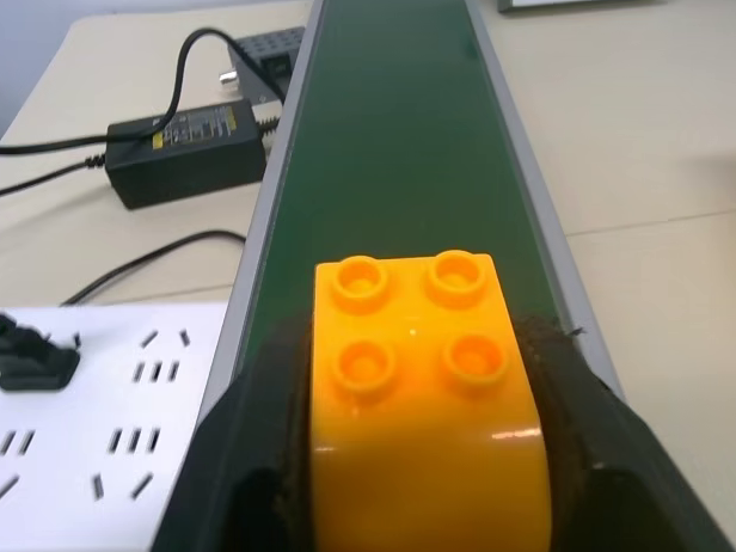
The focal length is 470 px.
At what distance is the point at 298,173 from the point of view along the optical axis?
183mm

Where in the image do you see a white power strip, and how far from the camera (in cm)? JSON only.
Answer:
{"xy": [75, 446], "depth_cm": 17.0}

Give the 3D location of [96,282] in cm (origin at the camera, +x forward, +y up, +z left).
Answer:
(25.3, -0.4, 14.8)

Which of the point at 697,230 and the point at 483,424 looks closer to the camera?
the point at 483,424

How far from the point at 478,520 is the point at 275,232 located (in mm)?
118

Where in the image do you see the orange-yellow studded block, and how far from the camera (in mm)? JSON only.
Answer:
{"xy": [424, 398], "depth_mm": 66}

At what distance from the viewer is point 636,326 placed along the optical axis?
0.726 ft

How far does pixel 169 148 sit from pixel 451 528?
0.284 m

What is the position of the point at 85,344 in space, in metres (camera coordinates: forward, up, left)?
(0.199, -0.030, 0.122)

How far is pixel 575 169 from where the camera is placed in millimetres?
300

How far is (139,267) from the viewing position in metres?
0.265

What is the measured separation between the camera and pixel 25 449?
17.0 centimetres

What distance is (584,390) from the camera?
65mm

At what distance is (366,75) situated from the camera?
0.782ft

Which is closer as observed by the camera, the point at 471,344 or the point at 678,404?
the point at 471,344

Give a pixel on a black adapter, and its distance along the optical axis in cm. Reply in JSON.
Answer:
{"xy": [184, 160], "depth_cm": 28.8}

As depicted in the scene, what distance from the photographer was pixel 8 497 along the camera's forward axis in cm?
15.9

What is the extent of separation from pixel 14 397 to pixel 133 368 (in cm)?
4.6

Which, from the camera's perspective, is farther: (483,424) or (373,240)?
(373,240)

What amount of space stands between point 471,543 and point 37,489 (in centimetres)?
16.7
